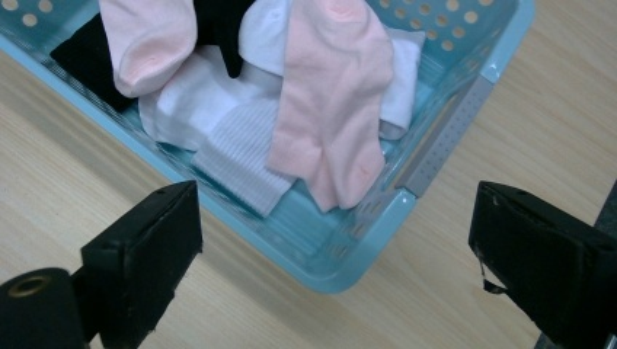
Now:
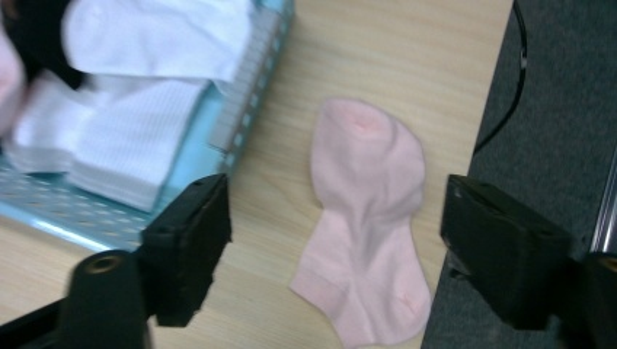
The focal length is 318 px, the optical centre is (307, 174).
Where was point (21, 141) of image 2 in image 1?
[163, 109]
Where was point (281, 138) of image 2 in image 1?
hidden
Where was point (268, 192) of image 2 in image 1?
hidden
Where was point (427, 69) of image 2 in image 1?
[551, 164]
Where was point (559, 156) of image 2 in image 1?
hidden
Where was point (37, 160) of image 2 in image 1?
[171, 132]
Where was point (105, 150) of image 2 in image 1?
[240, 143]
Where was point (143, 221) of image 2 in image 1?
[266, 227]
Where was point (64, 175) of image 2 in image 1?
[188, 153]
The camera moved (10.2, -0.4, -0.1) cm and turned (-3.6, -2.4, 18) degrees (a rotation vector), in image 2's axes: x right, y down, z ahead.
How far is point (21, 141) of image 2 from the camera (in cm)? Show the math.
Same point in image 1: (163, 109)
Lens distortion: small
Corrected for the turn = (163, 109) rotated by (3.6, 2.4, -18) degrees = (161, 135)
Disparity in x = 161 − 21 = 140 px
Pixels from centre = 161 − 307 = -146 px
Depth = (focal length × move right − pixels from centre × move ahead) / disparity = (318 × 10.2 − (-146) × (-0.1)) / 140 = (3243.6 − 14.6) / 140 = 3229 / 140 = 23.1 cm
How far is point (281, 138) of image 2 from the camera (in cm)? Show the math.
Same point in image 1: hidden, so can't triangulate
Depth by eye ≈ 24.0 cm
